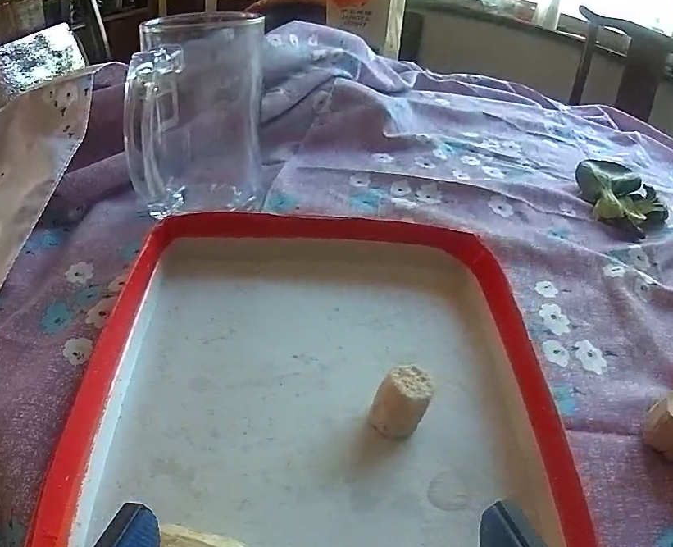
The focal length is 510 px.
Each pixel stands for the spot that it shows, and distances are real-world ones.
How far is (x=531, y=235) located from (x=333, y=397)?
232mm

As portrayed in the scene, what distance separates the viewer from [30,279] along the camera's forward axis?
0.304 m

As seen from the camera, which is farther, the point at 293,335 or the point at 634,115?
the point at 634,115

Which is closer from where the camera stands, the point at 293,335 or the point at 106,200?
the point at 293,335

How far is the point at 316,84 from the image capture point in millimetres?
501

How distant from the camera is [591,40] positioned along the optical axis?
130.2cm

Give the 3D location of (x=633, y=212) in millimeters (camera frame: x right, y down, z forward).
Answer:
(297, -75, 446)

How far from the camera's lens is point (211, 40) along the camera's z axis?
0.279m

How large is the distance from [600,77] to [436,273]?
146.1 cm

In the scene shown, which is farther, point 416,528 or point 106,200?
point 106,200

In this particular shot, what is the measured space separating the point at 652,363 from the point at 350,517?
0.227 meters

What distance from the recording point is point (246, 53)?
0.984 ft

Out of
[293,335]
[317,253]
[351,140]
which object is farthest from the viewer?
[351,140]

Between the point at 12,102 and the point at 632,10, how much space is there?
68.24 inches

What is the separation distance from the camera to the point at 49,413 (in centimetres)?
20.3

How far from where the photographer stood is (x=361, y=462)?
0.207 m

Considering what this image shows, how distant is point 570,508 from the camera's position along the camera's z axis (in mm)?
173

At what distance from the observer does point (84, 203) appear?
1.221 ft

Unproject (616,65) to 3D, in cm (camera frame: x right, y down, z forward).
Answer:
(87.5, -70.7, 133.6)

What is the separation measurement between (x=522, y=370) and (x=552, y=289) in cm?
12.0

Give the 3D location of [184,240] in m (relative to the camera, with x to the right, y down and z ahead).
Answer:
(-0.096, -0.023, 0.311)

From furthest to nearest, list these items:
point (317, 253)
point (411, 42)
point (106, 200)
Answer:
point (411, 42), point (106, 200), point (317, 253)
